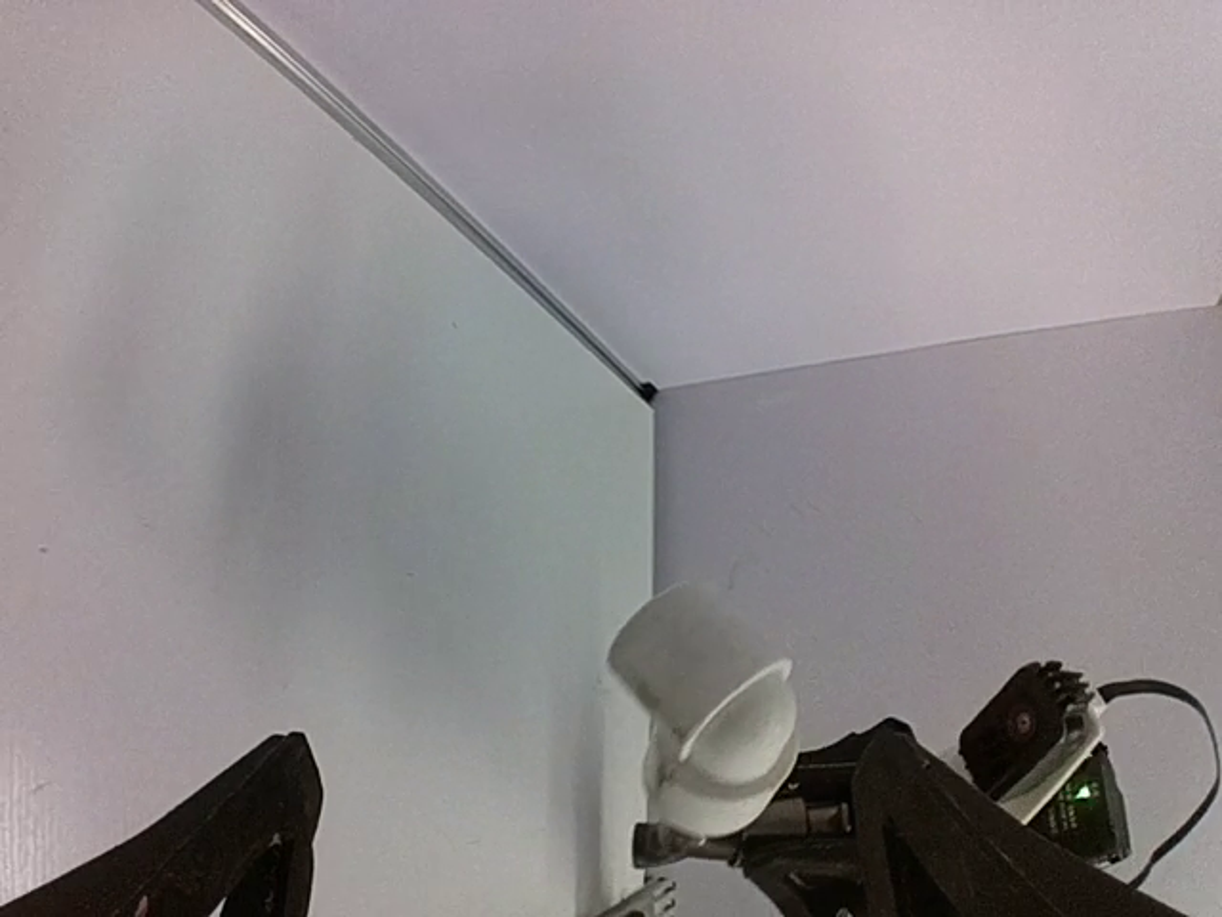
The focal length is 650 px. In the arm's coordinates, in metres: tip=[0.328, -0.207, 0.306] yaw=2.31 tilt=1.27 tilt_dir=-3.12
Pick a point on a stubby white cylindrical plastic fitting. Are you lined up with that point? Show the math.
Stubby white cylindrical plastic fitting: pixel (707, 774)
Spot straight below the gripper: (21, 652)
Gap right in the picture ≈ 0.096 m
Gap up in the picture ≈ -0.015 m
Picture right, in the arm's axes = (cos(yaw), sin(yaw)) = (cos(2.31), sin(2.31)) = (-0.674, 0.739)
Picture up, in the arm's axes = (-sin(yaw), cos(yaw)) = (-0.739, -0.674)
Move = gap right × picture right + gap up × picture up = 0.096 × (-0.674, 0.739) + (-0.015) × (-0.739, -0.674) = (-0.054, 0.081) m
New position = tip + move = (0.328, -0.207) + (-0.054, 0.081) = (0.274, -0.126) m
Distance to move = √((-0.054)² + 0.081²) = 0.097 m
Lined up (within 0.02 m)? 0.097 ≥ 0.02, so no
